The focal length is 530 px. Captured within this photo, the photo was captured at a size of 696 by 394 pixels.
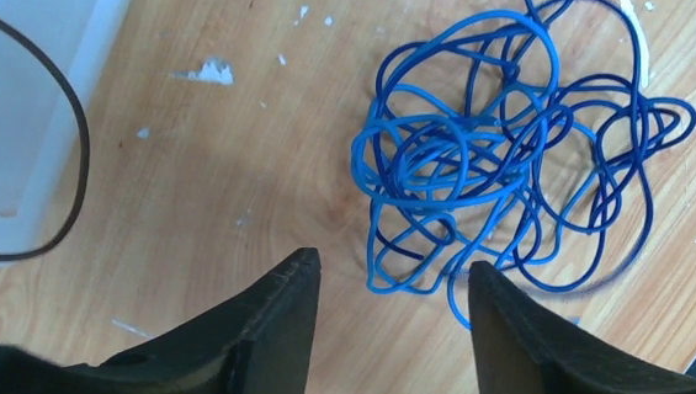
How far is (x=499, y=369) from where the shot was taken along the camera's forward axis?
0.304ft

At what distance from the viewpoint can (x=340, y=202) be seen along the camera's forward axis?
180 millimetres

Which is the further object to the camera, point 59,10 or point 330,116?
point 330,116

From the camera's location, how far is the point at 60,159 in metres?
0.133

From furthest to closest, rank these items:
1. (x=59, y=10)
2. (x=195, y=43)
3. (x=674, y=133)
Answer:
1. (x=674, y=133)
2. (x=195, y=43)
3. (x=59, y=10)

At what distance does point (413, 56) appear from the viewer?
0.165 metres

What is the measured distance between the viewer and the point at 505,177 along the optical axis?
0.174 meters

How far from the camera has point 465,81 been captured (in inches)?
6.70

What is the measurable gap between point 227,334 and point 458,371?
14.2 centimetres

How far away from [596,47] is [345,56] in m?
0.084

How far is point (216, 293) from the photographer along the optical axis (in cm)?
18.7

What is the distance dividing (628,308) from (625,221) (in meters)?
0.040

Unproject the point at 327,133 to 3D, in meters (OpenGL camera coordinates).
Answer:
(-0.006, 0.020, -0.172)

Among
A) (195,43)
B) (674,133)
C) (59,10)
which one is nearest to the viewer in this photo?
(59,10)

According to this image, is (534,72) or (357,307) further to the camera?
(357,307)

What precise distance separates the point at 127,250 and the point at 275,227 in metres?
0.048

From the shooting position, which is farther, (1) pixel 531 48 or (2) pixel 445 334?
(2) pixel 445 334

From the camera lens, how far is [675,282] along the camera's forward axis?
20.3cm

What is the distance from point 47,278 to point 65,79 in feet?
0.289

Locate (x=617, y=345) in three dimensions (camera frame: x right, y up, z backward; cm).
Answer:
(11.2, -6.2, -21.0)

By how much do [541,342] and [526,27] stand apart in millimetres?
115

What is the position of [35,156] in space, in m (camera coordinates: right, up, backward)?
(-0.072, 0.009, -0.129)

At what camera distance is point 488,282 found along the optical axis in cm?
11.7
